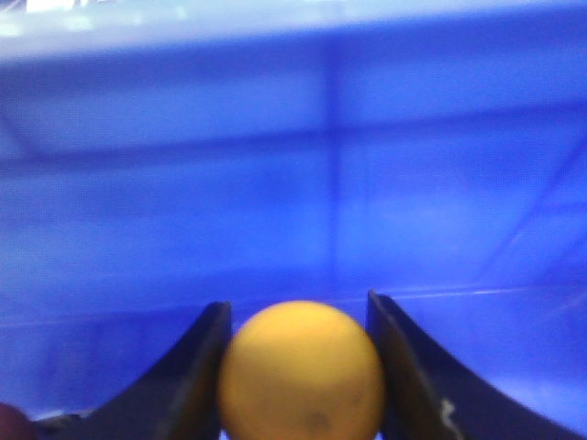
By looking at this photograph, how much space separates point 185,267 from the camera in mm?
181

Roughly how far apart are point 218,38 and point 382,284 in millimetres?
151

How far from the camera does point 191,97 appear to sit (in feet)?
0.338

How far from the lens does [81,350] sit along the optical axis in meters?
0.216

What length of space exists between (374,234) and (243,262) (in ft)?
0.175

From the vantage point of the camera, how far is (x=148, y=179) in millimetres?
129

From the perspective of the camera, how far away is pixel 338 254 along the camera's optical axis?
180 millimetres

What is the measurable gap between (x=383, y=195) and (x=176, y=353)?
3.29 inches

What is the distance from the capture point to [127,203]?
0.454 ft

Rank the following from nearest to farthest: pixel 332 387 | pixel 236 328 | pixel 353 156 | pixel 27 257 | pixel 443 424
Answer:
pixel 443 424, pixel 332 387, pixel 353 156, pixel 27 257, pixel 236 328

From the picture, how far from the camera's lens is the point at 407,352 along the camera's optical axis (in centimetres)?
8.5

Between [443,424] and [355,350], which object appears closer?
[443,424]

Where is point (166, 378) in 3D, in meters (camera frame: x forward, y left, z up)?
(0.079, 0.022, -0.029)

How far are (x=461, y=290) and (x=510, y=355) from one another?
34mm

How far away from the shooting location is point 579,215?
0.165 m

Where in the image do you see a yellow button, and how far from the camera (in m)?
[302, 371], 0.094 m

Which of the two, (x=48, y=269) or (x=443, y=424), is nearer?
(x=443, y=424)

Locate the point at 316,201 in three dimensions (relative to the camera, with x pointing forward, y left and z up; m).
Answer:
(0.144, -0.008, 0.003)
